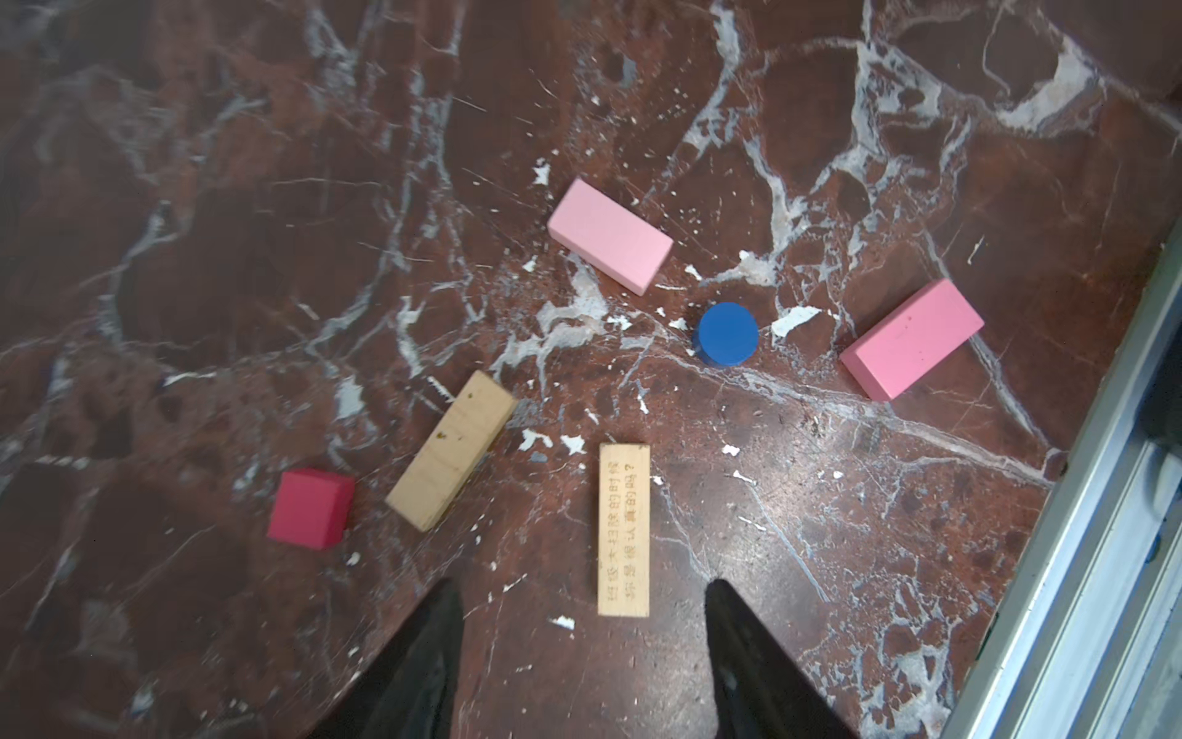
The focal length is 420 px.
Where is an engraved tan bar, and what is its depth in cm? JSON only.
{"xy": [623, 531], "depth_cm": 20.0}
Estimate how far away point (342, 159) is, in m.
0.240
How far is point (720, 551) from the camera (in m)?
0.212
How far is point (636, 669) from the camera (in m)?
0.207
